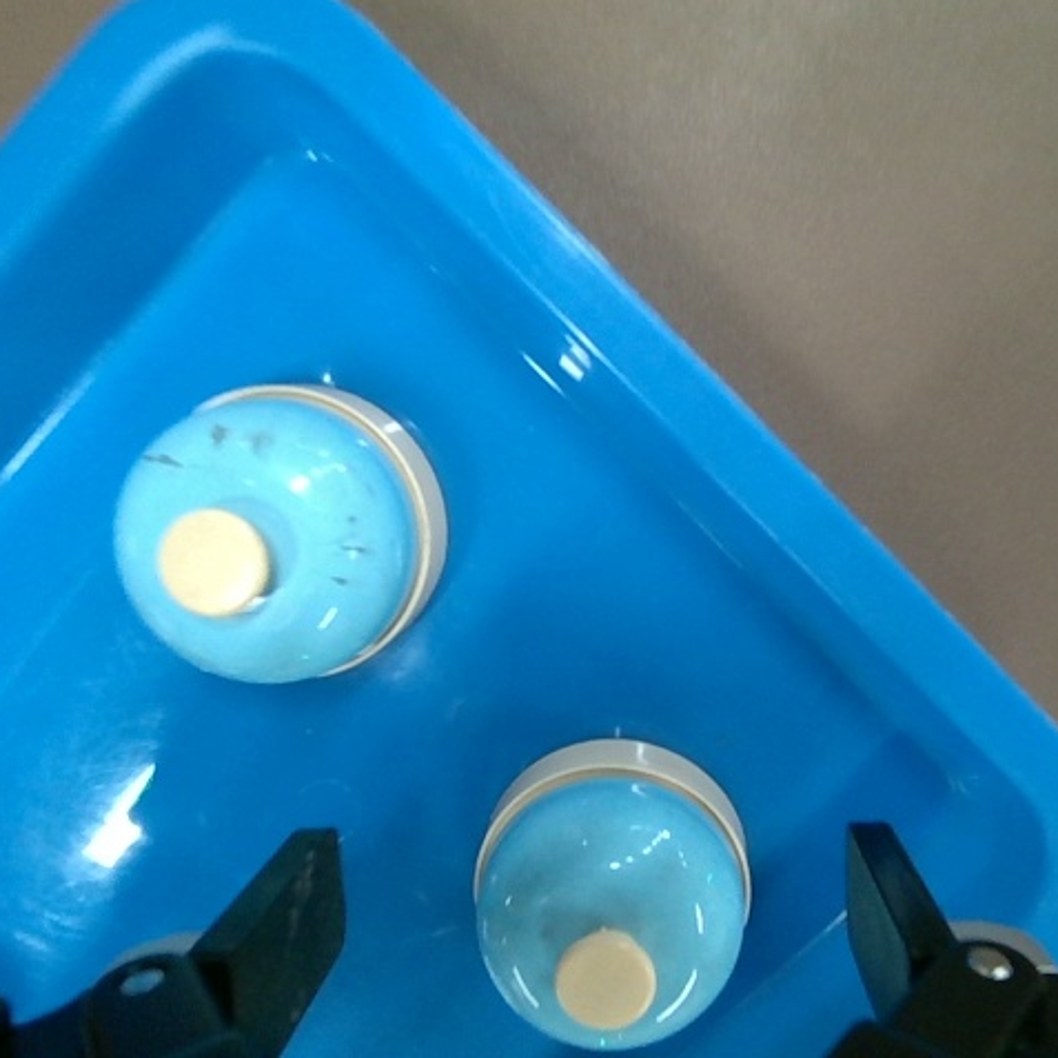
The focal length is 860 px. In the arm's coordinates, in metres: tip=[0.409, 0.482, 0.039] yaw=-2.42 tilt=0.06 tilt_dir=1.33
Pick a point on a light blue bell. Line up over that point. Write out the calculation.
Light blue bell: pixel (613, 888)
Spot straight below the gripper: (601, 803)
Error right in the image ~ 0.004 m
Error up in the image ~ -0.014 m
Image right, in the arm's axes = (cos(yaw), sin(yaw)) = (cos(-2.42), sin(-2.42)) = (-0.751, -0.661)
Image up, in the arm's axes = (-sin(yaw), cos(yaw)) = (0.661, -0.751)
Move = error right * image right + error up * image up = 0.004 * (-0.751, -0.661) + (-0.014) * (0.661, -0.751) = (-0.012, 0.008) m
Goal = tip + move = (0.409, 0.482) + (-0.012, 0.008) = (0.397, 0.490) m
Length of the move = sqrt((-0.012)**2 + 0.008**2) = 0.014 m
Lined up before the move (within 0.02 m)? 0.014 < 0.02, so yes
